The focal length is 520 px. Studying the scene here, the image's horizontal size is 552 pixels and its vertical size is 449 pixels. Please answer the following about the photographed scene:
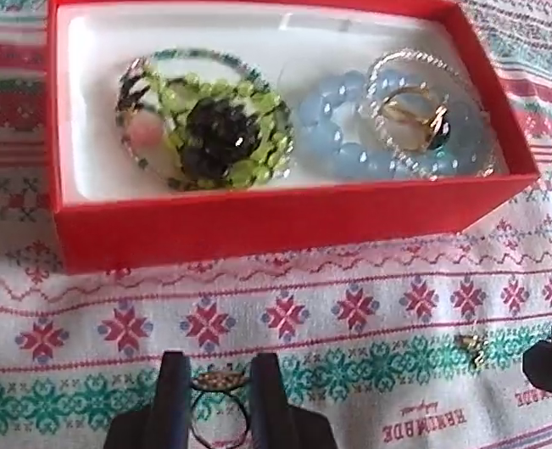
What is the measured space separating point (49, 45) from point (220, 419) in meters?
0.13

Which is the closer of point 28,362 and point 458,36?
point 28,362

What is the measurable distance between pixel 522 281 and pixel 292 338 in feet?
0.39

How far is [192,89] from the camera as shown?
0.577 feet

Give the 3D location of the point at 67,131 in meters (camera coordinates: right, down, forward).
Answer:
(-0.062, -0.028, 0.147)

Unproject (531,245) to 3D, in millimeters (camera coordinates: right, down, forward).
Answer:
(128, 10, 239)

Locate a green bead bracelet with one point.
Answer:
(204, 126)

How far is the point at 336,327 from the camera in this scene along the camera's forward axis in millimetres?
192

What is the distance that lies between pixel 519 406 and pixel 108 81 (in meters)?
0.21

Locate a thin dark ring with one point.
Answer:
(215, 422)

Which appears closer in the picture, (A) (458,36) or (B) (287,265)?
(B) (287,265)

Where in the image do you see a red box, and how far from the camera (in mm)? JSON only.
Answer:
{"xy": [281, 225], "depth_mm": 173}

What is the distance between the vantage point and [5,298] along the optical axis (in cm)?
15.7

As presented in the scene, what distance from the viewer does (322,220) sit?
0.17 meters

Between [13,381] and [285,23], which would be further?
[285,23]

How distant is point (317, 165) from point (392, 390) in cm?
8.7

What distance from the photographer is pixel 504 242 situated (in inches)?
9.33

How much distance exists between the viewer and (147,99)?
0.552 feet

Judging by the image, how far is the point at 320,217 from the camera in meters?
0.17

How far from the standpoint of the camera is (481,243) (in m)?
0.23
